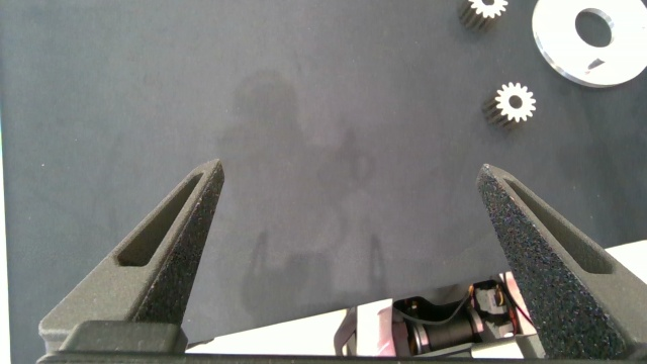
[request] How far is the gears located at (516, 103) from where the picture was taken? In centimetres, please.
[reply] 33.6 centimetres
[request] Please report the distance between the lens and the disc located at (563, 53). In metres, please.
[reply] 0.360 metres
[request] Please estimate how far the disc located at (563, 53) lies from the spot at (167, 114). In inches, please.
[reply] 16.9 inches
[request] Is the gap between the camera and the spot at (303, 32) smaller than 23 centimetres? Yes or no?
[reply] no
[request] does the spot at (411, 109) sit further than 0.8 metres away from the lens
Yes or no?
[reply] no
